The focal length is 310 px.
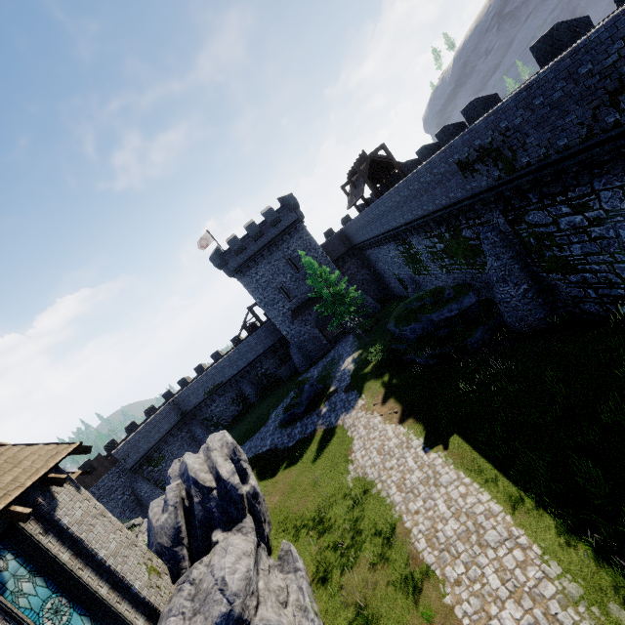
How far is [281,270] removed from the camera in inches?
1433

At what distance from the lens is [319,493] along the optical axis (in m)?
16.2

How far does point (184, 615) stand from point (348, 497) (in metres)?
7.81

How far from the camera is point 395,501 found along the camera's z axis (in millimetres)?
12945

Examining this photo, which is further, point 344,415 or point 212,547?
point 344,415

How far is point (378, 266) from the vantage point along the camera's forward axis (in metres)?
37.8

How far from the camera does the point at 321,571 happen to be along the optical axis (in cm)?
1193

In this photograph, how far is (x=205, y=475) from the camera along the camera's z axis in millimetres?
13586

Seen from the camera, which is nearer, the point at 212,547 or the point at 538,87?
the point at 538,87

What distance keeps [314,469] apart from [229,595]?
32.5ft

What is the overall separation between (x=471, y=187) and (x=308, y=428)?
18.8 m

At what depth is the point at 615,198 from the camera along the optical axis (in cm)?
1016

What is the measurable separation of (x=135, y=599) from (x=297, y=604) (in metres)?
5.10

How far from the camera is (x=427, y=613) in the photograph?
28.7ft

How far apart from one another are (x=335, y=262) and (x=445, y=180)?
24.0m

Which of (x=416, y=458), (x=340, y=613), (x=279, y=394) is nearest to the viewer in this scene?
(x=340, y=613)

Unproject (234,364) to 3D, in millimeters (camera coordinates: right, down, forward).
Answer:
(-9984, 6719, 40188)

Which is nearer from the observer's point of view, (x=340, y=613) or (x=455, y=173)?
(x=340, y=613)

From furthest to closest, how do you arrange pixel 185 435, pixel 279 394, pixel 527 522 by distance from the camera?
pixel 185 435 > pixel 279 394 > pixel 527 522

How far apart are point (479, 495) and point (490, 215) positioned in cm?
1254

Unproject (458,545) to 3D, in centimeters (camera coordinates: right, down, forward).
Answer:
(468, 746, 1001)

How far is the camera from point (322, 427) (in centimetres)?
2245

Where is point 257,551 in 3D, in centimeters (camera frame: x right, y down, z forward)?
(-204, 883, 1155)
